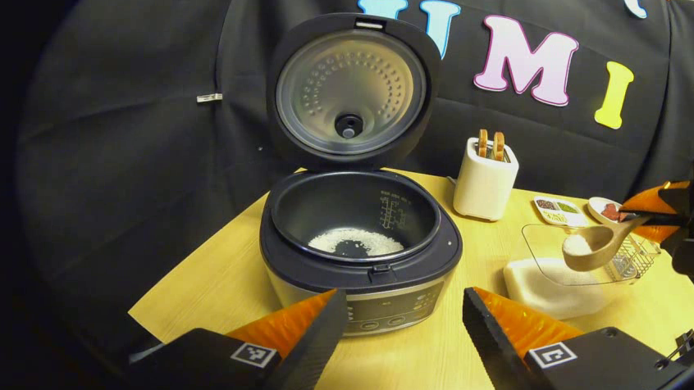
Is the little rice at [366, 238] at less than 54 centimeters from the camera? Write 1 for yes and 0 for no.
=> 1
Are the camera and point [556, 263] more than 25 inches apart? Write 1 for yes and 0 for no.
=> 0
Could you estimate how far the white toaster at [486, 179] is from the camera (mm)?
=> 504
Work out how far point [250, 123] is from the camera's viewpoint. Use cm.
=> 89.1
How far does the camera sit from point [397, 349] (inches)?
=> 10.9
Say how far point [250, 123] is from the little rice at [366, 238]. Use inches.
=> 28.1
